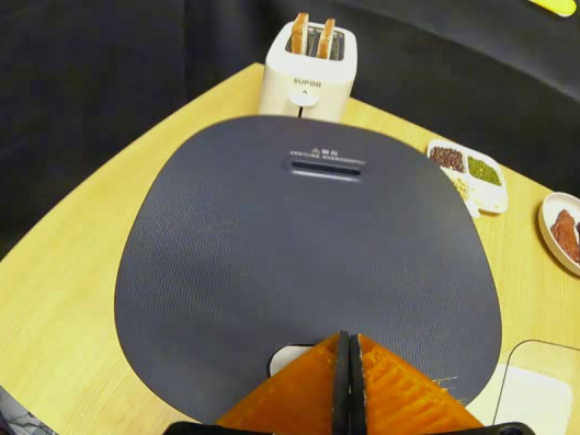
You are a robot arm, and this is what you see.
[request] Work out how far point (328,313) is from the camera's viewpoint. [cm]
[reply] Around 16.3 cm
[request] Please give distance of point (253,374) from point (328,313). [cm]
[reply] Around 4.9 cm
[request] Quick sanity check: point (508,384) more than 20 cm out from the camera?
[reply] Yep
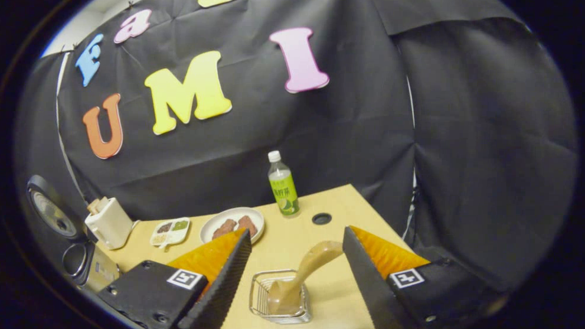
[request] Work out how far point (283,299) is from the camera's viewpoint. [cm]
[reply] Around 19.6 cm
[request] Please give distance of point (265,104) from point (143,119). [cm]
[reply] Around 54.3 cm
[request] Quick sanity check: point (143,119) more than 30 cm out from the camera?
[reply] Yep
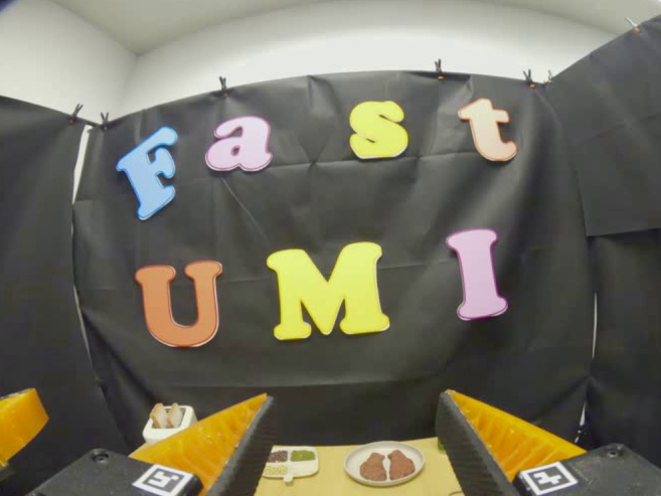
[request] Work out how far point (416,471) is from the camera's viewpoint. [cm]
[reply] Around 57.8 cm
[request] Please give distance of point (98,388) from point (416,471). [cm]
[reply] Around 107.0 cm
[request] Quick sanity check: point (430,40) more than 300 cm out from the camera?
[reply] Nope
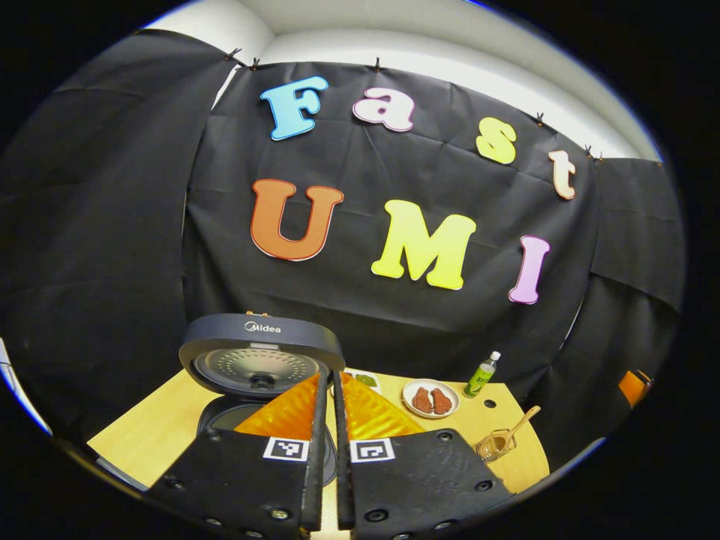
[request] Work out how far point (412,340) is from the camera's viewpoint. [cm]
[reply] Around 83.0 cm
[request] Please give distance of point (412,340) from point (418,326). [cm]
[reply] Around 6.4 cm
[request] Quick sanity check: point (418,326) more than 100 cm out from the camera?
[reply] Nope
